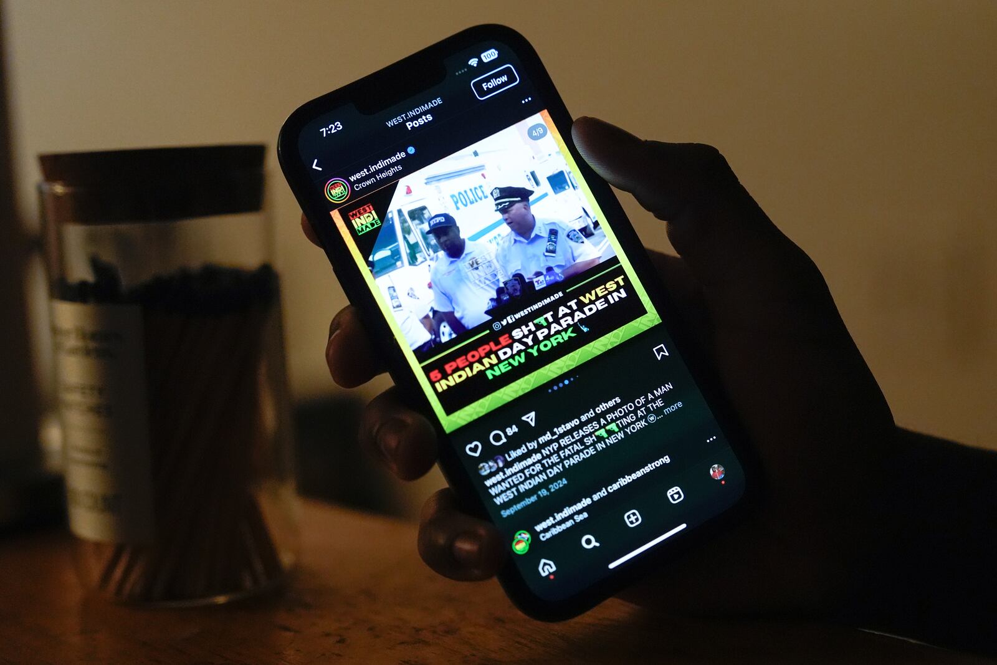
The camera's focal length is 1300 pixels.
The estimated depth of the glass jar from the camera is 416 millimeters.
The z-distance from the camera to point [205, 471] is 418 millimeters.
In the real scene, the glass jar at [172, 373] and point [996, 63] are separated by 286 millimeters, point to point.
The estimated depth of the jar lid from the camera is 418 millimeters.
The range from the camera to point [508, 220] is 392 millimeters.
